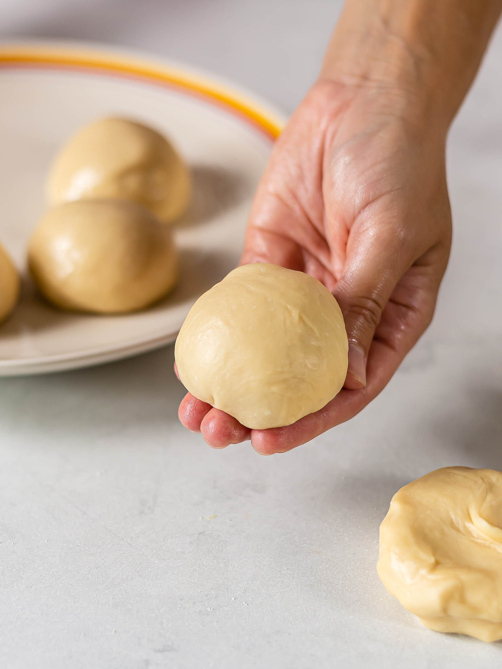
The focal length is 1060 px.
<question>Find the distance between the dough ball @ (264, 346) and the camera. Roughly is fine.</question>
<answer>Around 42 centimeters</answer>
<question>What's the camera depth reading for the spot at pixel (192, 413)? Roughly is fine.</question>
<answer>Around 44 centimeters</answer>
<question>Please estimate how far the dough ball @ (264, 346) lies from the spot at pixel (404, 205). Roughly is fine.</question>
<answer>Around 11 centimeters</answer>
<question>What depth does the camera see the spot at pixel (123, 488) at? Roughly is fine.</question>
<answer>Around 48 centimeters</answer>
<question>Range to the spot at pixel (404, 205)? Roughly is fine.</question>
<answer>Around 47 centimeters</answer>
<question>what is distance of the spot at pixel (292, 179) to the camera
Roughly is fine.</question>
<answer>Around 53 centimeters</answer>
